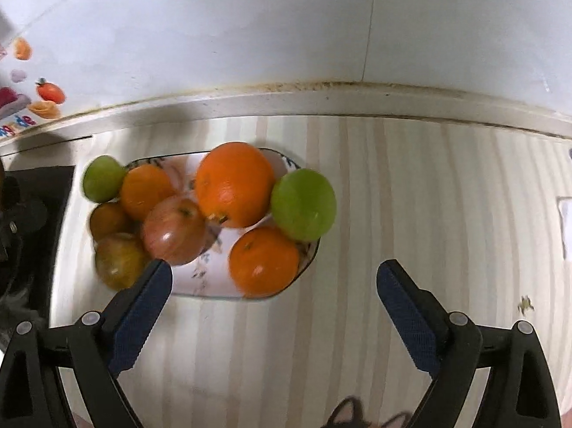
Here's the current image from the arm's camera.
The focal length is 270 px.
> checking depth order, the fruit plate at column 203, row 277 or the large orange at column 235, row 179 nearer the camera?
the large orange
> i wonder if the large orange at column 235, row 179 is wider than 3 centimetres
yes
